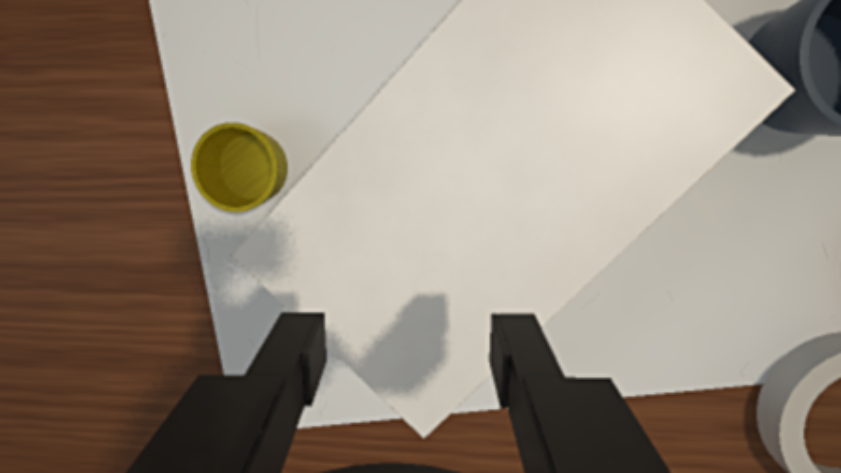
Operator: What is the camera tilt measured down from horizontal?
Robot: 80°
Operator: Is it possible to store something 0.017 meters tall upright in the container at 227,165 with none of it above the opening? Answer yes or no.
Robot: yes
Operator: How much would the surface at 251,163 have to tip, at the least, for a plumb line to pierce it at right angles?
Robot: 0°
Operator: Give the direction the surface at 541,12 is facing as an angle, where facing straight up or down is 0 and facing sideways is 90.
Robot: 0°
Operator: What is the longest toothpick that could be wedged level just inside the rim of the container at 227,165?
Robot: 0.047 meters
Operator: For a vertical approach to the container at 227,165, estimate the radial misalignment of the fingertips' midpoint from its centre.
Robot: 0.130 meters
